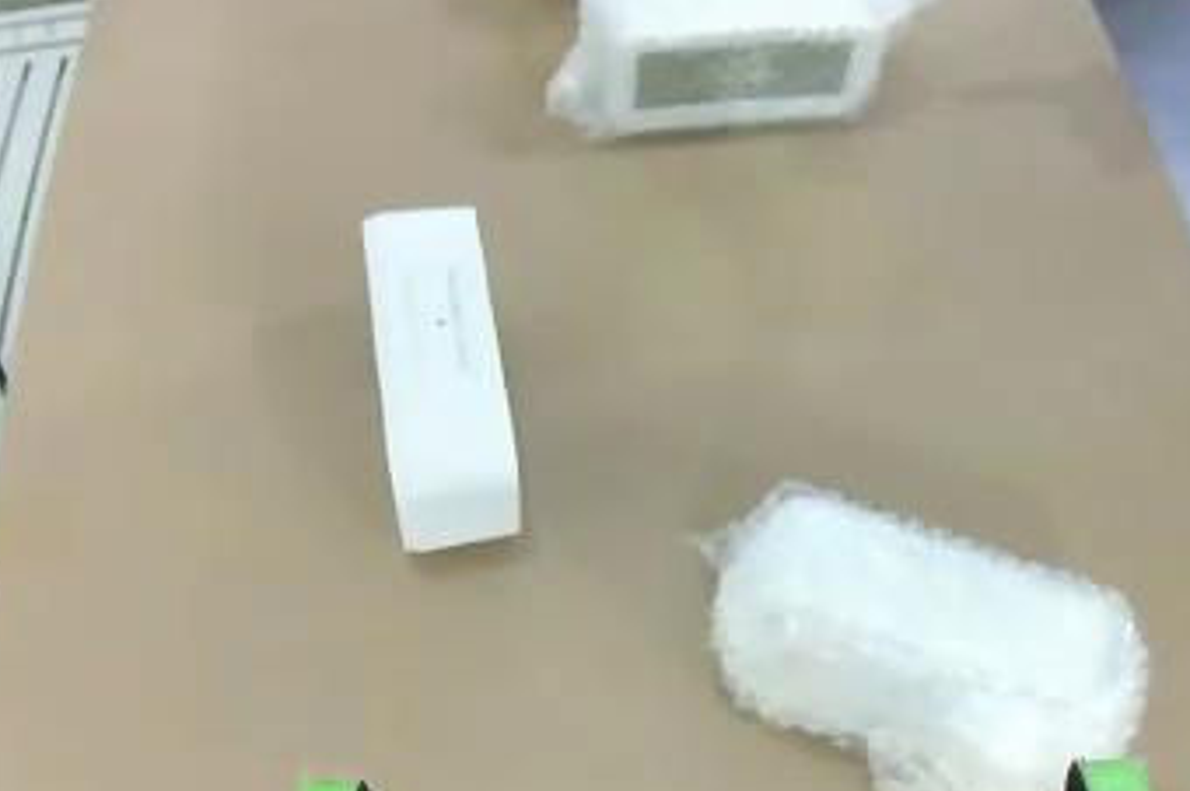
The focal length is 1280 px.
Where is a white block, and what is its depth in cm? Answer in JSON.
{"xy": [446, 414], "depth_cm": 46.8}
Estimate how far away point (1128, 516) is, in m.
0.550
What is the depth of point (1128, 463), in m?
0.564
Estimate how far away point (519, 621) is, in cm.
50.4
